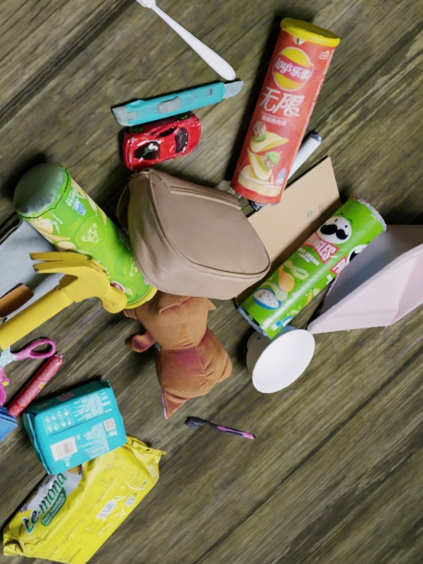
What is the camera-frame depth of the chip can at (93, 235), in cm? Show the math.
Edges: (24, 173), (150, 299)
Actual size across the line of sight ≈ 20.6 cm
Size in the image = √((150 − 24)² + (299 − 173)²) = 178 px
Focal length ≈ 850 px
Distance = focal length × actual size / size in the image = 850 × 20.6 / 178 = 98.4 cm
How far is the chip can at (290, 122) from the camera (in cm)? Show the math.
Edges: (312, 24), (248, 200)
Actual size across the line of sight ≈ 22.8 cm
Size in the image = √((312 − 248)² + (200 − 24)²) = 187 px
Distance = focal length × actual size / size in the image = 850 × 22.8 / 187 = 103.6 cm
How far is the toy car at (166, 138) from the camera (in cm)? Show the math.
Edges: (121, 152), (201, 131)
Actual size across the line of sight ≈ 9.6 cm
Size in the image = √((201 − 121)² + (152 − 131)²) = 83 px
Distance = focal length × actual size / size in the image = 850 × 9.6 / 83 = 98.3 cm
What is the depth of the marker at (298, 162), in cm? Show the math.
Edges: (319, 133), (252, 210)
Actual size across the line of sight ≈ 13.6 cm
Size in the image = √((319 − 252)² + (210 − 133)²) = 102 px
Distance = focal length × actual size / size in the image = 850 × 13.6 / 102 = 113.3 cm
